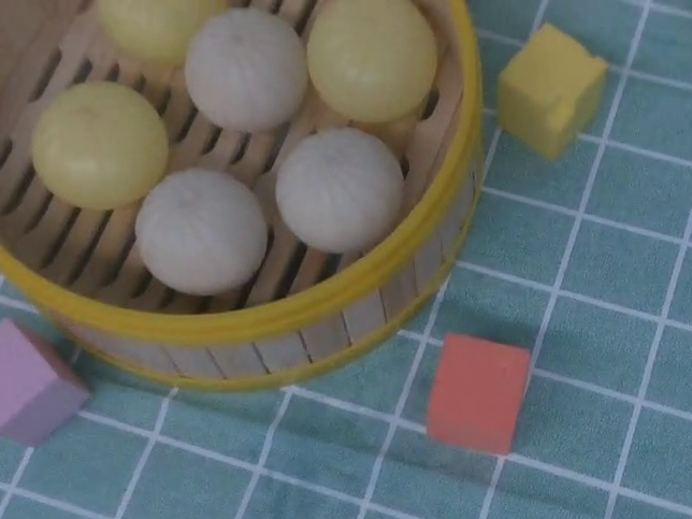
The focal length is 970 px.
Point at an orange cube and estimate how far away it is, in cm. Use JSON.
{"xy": [485, 368], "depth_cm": 39.3}
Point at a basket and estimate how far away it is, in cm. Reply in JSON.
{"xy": [260, 335], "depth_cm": 38.2}
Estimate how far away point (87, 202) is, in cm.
40.7
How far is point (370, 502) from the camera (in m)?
0.41
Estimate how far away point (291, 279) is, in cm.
41.7
